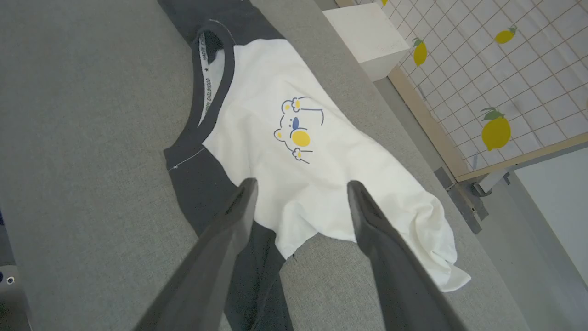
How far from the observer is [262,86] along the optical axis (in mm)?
291

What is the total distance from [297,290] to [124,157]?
0.800ft

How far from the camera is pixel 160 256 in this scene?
9.09 inches

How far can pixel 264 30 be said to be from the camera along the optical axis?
1.037 ft

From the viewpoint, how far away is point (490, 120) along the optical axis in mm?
662

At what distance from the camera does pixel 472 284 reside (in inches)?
12.16

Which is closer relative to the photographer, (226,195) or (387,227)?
(387,227)

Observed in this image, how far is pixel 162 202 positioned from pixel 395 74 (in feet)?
3.05

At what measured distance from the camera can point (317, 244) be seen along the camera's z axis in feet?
0.88

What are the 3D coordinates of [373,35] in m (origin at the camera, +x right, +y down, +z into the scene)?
(0.278, -0.439, 0.769)

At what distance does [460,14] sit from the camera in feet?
2.03

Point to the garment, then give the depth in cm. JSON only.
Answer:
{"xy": [257, 92], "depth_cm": 29.0}

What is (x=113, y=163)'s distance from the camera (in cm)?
25.0

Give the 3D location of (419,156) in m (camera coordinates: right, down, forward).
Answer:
(0.207, -0.010, 0.367)

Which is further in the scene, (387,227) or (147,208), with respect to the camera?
(147,208)

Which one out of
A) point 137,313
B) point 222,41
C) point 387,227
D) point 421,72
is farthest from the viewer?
point 421,72

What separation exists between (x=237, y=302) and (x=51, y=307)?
0.584 feet

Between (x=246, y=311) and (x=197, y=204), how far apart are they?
12.0 centimetres
